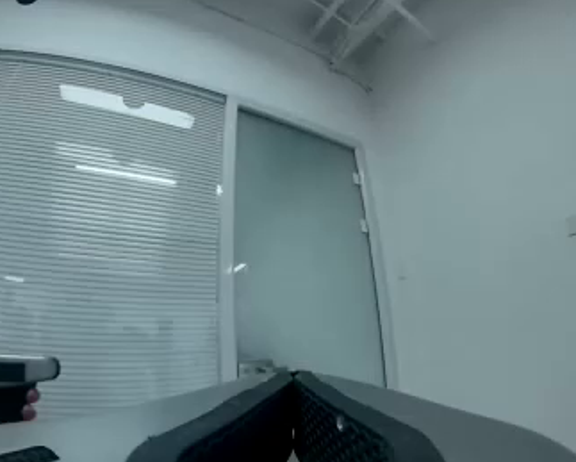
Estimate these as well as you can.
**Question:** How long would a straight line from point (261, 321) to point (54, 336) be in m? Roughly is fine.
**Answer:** About 0.8 meters.

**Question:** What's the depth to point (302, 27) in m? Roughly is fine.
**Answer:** About 1.9 meters.

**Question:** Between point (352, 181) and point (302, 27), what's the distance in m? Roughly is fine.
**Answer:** About 1.4 meters.

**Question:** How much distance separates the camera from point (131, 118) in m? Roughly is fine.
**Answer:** About 1.0 meters.

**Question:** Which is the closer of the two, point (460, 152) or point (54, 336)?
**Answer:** Point (54, 336).

